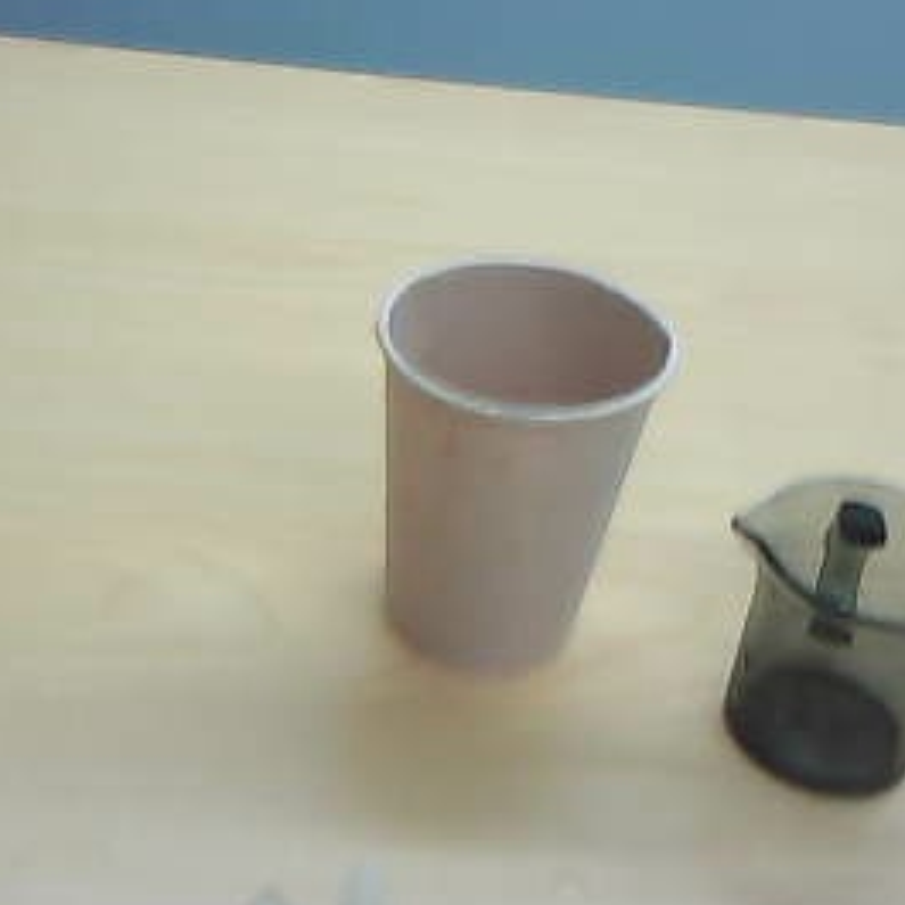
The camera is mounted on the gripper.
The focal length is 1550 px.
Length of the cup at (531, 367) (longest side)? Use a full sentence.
The longest side of the cup at (531, 367) is approximately 10.8 centimetres.
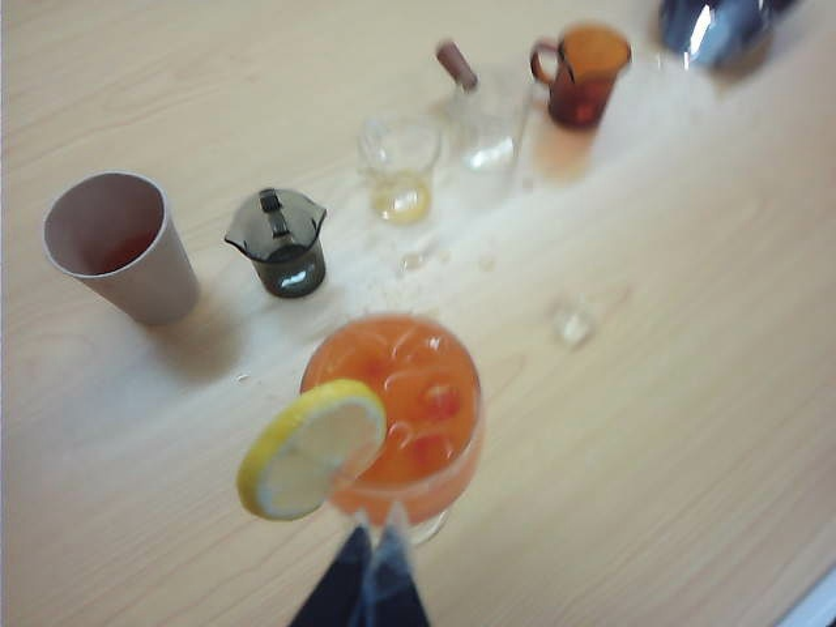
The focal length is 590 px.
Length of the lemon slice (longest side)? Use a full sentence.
The longest side of the lemon slice is approximately 5.3 centimetres.
